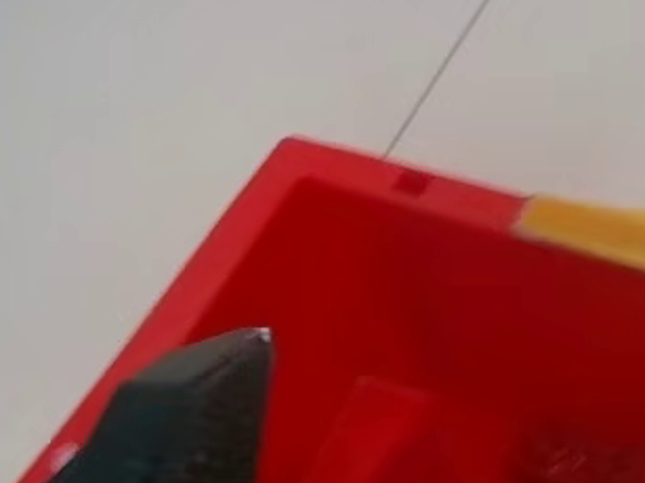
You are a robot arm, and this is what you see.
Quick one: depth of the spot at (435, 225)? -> 161 mm.
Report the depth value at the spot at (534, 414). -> 192 mm.
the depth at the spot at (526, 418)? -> 195 mm.
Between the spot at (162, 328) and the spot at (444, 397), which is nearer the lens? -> The spot at (162, 328).
